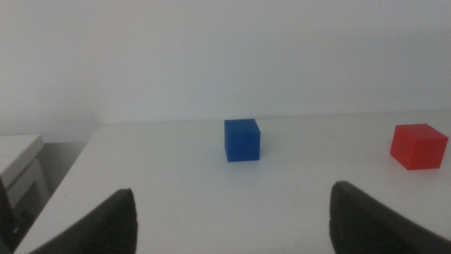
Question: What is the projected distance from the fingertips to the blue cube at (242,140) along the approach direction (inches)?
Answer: About 13.6 inches

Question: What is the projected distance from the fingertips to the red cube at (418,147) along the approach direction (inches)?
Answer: About 12.1 inches

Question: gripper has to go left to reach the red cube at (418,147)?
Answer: No

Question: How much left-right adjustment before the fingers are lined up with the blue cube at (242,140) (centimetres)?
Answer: Right by 2.2 centimetres

